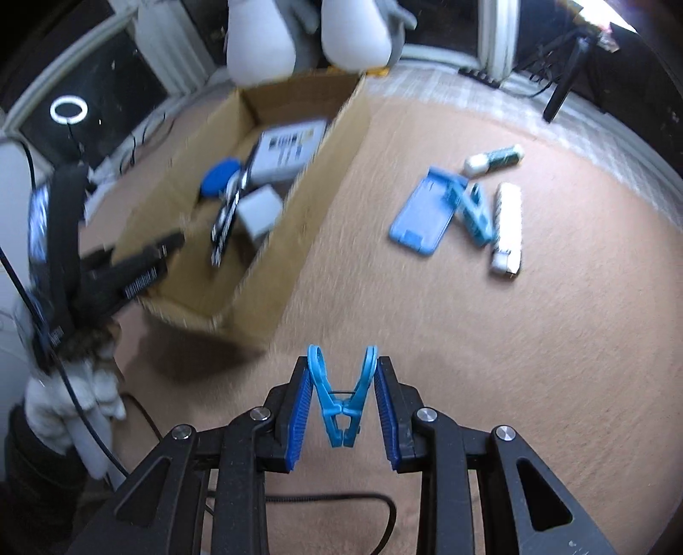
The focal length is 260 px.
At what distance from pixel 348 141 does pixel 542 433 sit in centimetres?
26.7

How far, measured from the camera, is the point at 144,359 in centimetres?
19.9

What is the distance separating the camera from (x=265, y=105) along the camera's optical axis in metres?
0.252

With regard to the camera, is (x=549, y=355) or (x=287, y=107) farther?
(x=287, y=107)

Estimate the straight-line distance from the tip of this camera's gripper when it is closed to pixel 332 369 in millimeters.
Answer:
40

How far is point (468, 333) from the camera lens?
0.157m

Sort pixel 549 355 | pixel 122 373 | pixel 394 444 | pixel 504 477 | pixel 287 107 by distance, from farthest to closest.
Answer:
pixel 287 107 > pixel 122 373 > pixel 549 355 > pixel 394 444 > pixel 504 477

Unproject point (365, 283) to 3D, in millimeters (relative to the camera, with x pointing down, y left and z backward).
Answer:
(-8, -16, -182)

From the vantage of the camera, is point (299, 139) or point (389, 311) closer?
point (389, 311)

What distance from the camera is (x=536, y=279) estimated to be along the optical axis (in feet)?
0.517

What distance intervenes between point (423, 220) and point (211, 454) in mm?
191

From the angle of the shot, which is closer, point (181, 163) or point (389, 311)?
point (389, 311)

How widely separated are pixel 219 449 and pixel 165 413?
173 mm

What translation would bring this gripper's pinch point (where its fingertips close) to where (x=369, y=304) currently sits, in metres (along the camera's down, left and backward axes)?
(-0.031, -0.017, -0.048)

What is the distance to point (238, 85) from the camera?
34.9 cm

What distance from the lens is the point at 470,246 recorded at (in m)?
0.177

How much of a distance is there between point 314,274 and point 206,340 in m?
0.104

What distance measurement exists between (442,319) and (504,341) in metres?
0.047

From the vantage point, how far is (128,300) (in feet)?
0.430

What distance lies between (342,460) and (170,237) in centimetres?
23.4

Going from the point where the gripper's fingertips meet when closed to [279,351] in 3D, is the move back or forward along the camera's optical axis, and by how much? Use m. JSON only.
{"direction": "forward", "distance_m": 0.048}

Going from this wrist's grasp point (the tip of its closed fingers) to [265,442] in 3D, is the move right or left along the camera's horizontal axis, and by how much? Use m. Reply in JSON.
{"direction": "left", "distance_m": 0.025}

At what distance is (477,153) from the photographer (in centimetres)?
20.7

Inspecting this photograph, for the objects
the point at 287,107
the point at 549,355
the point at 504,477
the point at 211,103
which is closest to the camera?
the point at 504,477

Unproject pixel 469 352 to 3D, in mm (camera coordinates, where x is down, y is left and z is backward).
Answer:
(36, -81, -153)

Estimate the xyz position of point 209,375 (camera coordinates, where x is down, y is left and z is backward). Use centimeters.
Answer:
(6.2, 10.4, -18.1)

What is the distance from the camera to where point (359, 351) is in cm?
16.7
